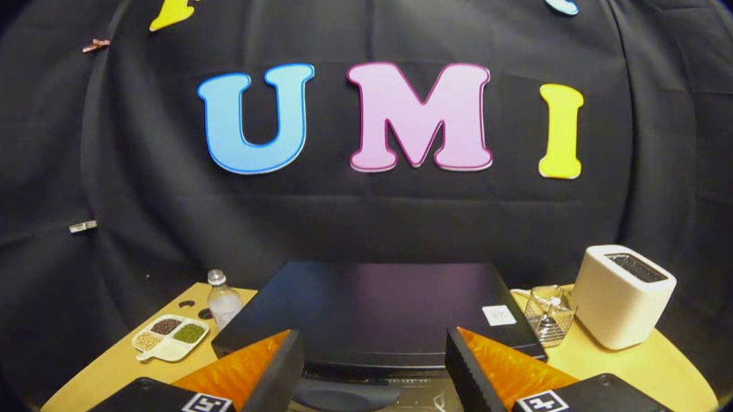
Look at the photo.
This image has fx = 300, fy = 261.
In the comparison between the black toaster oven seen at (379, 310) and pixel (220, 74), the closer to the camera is the black toaster oven seen at (379, 310).
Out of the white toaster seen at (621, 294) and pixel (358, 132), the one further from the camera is pixel (358, 132).
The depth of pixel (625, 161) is 69 cm.
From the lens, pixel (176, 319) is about 49 cm away.
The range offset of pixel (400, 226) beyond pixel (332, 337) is 50 cm.
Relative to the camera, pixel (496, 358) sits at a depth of 10 cm.
